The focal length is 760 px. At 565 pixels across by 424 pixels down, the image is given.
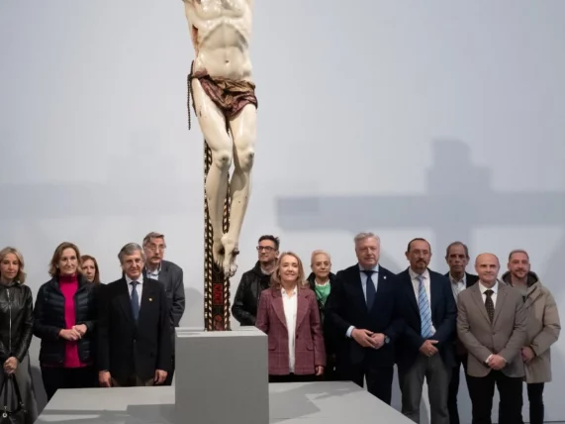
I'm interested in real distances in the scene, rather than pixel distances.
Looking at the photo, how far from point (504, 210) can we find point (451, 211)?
434mm

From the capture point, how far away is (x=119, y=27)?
5.91 meters

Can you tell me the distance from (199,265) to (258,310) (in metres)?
1.38

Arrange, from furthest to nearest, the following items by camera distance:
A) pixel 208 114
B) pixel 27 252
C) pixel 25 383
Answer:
1. pixel 27 252
2. pixel 25 383
3. pixel 208 114

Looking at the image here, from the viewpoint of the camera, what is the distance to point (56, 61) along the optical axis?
19.0ft

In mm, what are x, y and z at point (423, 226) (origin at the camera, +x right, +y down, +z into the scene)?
(1116, 112, 6180)

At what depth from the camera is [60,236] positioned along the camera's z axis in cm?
565

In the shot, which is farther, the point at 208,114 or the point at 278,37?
the point at 278,37

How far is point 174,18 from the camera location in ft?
19.8

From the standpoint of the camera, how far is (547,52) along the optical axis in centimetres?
651

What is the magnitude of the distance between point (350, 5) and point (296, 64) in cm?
69

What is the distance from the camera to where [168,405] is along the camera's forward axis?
12.1 ft

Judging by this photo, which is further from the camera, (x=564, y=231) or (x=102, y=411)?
(x=564, y=231)

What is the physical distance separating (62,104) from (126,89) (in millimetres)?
508

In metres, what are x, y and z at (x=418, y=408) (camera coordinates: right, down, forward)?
(0.81, 1.18, 4.70)

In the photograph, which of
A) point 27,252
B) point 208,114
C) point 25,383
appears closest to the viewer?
point 208,114

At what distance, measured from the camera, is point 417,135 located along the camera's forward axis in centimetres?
625

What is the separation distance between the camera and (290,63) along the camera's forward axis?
611cm

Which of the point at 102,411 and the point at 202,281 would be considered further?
the point at 202,281

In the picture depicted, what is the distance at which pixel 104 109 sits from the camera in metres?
5.82

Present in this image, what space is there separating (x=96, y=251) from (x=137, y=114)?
3.65 feet

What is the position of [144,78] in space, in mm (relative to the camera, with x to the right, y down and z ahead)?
(-1087, -1053, 5898)

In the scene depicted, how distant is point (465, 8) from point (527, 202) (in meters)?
1.67
